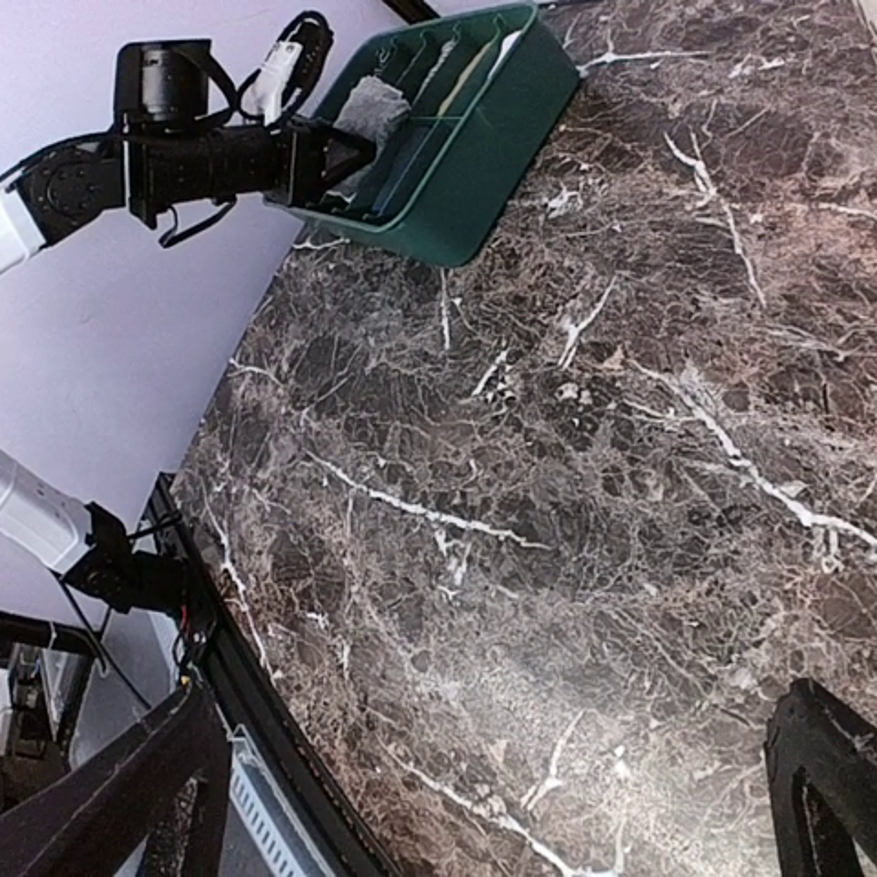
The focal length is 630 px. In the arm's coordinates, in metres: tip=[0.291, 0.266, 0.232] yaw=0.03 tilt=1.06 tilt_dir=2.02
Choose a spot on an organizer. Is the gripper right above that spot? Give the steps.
Organizer: pixel (428, 201)
Where the gripper would land: (778, 721)
Offset right in the image ≈ -0.156 m
Offset up in the image ≈ 0.354 m
Image right, in the arm's axes = (cos(yaw), sin(yaw)) = (cos(0.03), sin(0.03)) = (1.000, 0.030)
Image up, in the arm's axes = (-sin(yaw), cos(yaw)) = (-0.030, 1.000)
Move = offset right * image right + offset up * image up = -0.156 * (1.000, 0.030) + 0.354 * (-0.030, 1.000) = (-0.167, 0.349) m
New position = tip + move = (0.291, 0.266) + (-0.167, 0.349) = (0.124, 0.615) m
Length of the move = sqrt((-0.167)^2 + 0.349^2) = 0.387 m
Lined up (within 0.02 m)? 0.387 >= 0.02, so no
